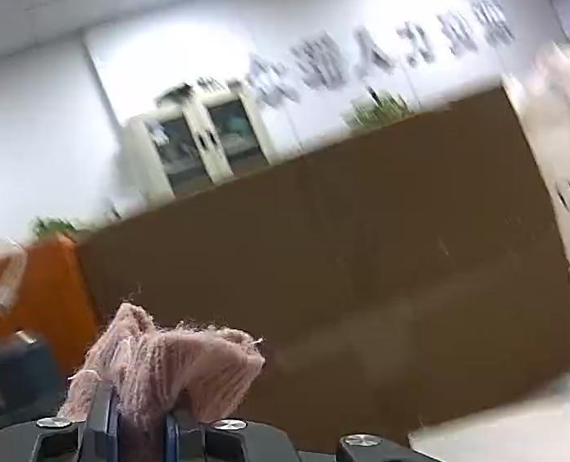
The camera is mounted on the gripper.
the spot at column 248, row 454/the spot at column 330, row 174 closer to camera ... The spot at column 248, row 454
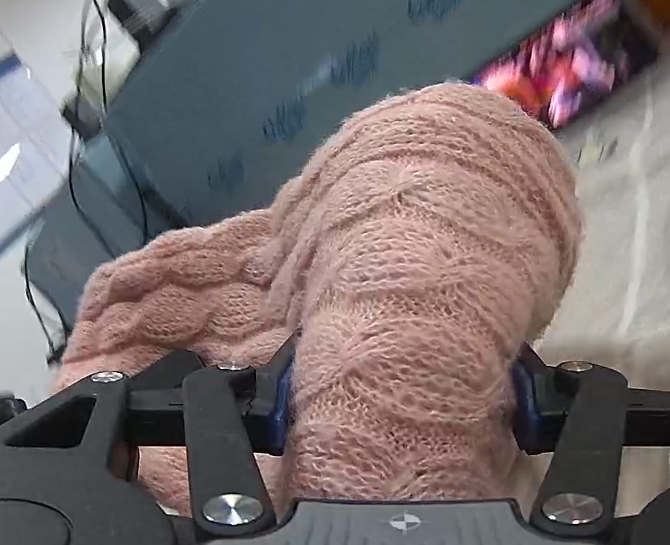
the spot at column 574, row 68/the spot at column 656, row 277 closer to camera ... The spot at column 656, row 277
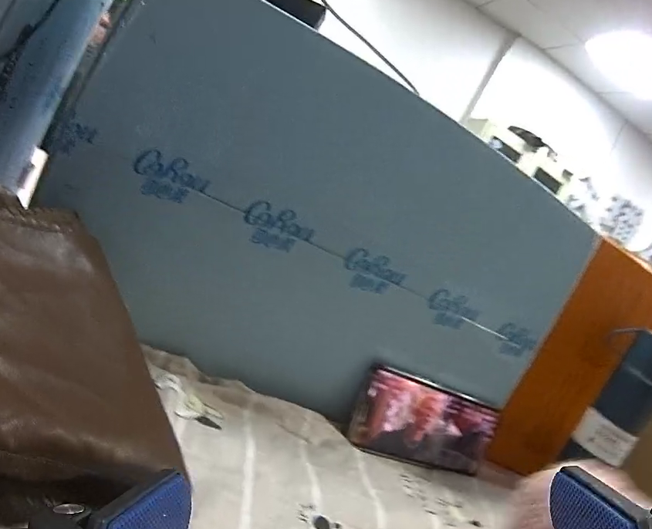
the spot at column 491, row 325/the spot at column 319, row 146 closer to camera ... The spot at column 319, row 146
